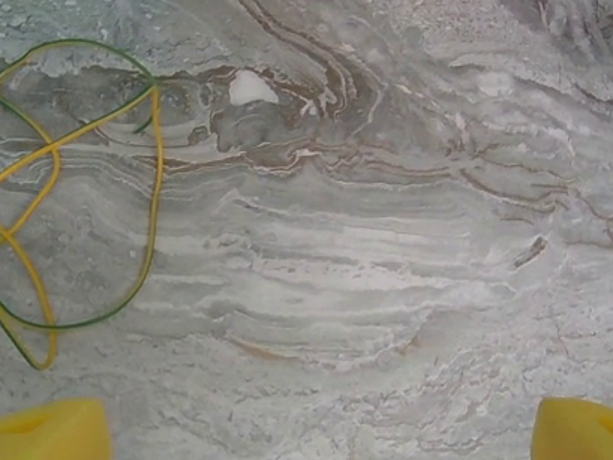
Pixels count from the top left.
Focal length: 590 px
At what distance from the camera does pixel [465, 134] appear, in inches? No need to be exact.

11

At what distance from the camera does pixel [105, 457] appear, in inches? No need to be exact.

4

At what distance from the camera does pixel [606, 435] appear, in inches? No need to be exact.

3

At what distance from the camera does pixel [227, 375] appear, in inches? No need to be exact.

8

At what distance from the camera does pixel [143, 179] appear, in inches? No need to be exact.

9

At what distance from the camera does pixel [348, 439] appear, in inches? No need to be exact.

9

